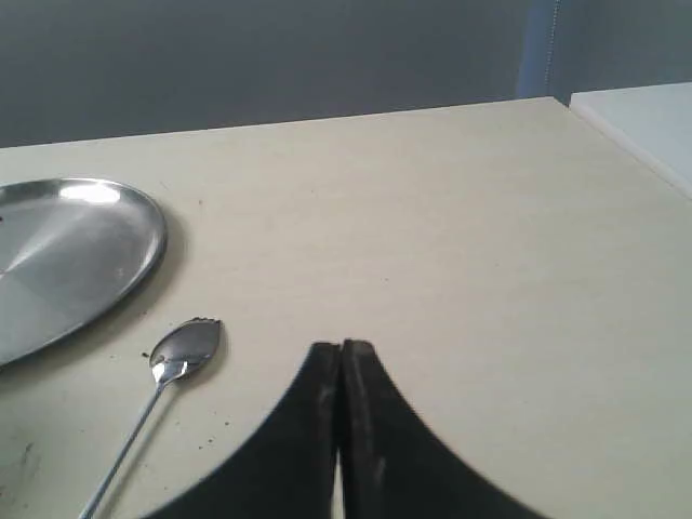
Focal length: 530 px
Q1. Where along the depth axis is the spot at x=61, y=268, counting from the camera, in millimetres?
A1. 435

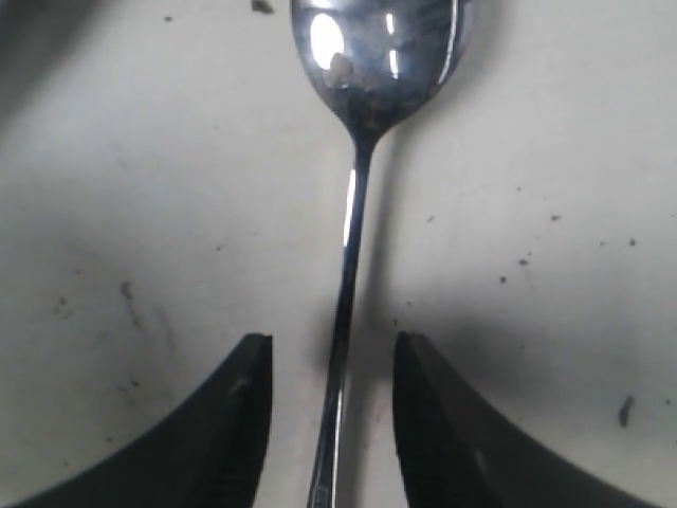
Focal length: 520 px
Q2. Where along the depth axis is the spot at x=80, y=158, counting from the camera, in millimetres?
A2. 131

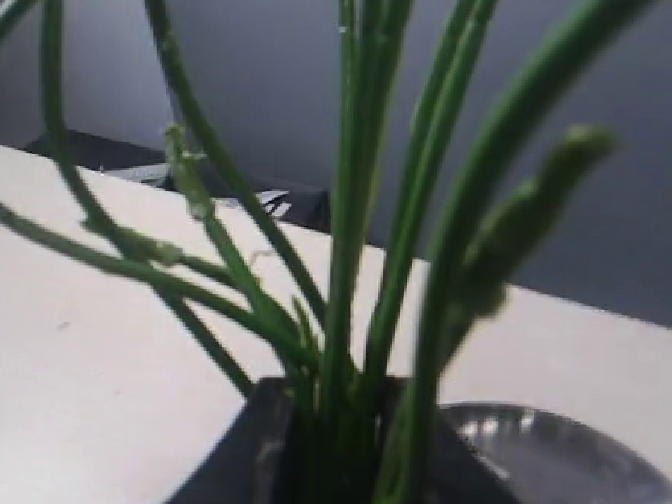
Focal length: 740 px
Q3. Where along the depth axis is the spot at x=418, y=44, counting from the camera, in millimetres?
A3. 842

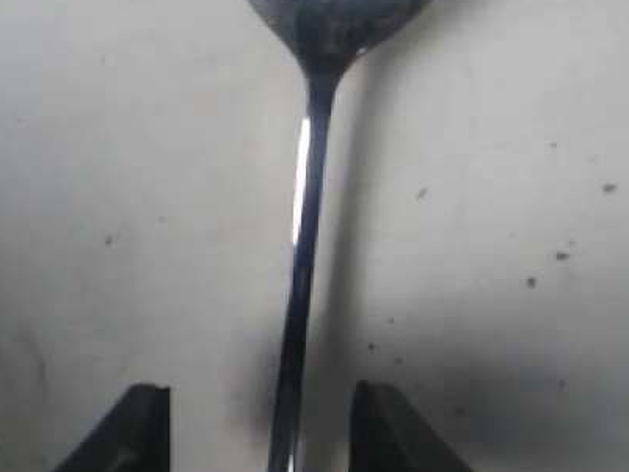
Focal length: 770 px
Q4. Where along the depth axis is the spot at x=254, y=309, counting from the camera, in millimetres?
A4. 133

